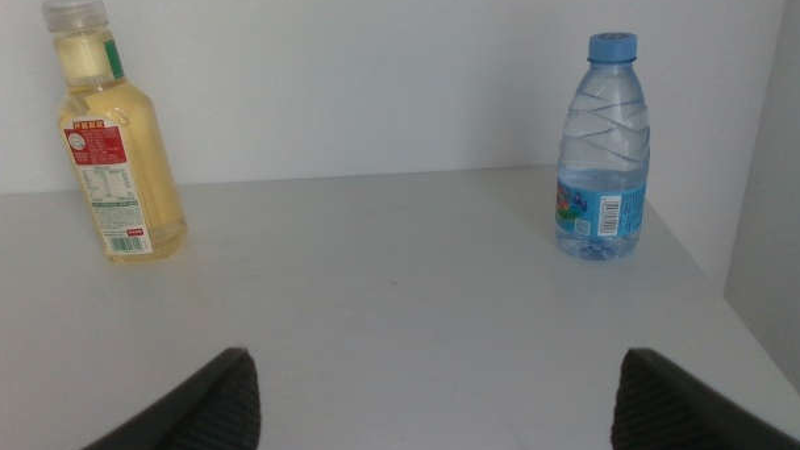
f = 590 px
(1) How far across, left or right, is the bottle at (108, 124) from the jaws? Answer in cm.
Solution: 23.1 to the left
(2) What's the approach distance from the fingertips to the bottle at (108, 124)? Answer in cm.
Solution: 34.3
